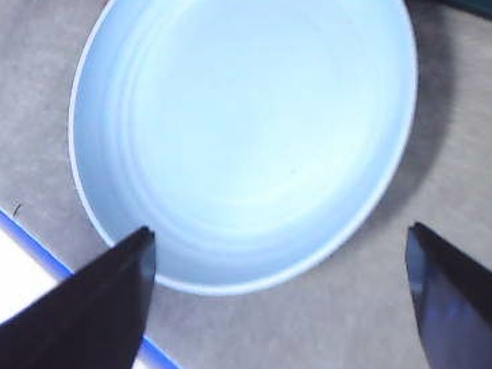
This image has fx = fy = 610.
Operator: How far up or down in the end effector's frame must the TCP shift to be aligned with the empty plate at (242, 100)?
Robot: 1.9 inches down
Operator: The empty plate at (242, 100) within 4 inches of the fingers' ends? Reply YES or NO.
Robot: NO
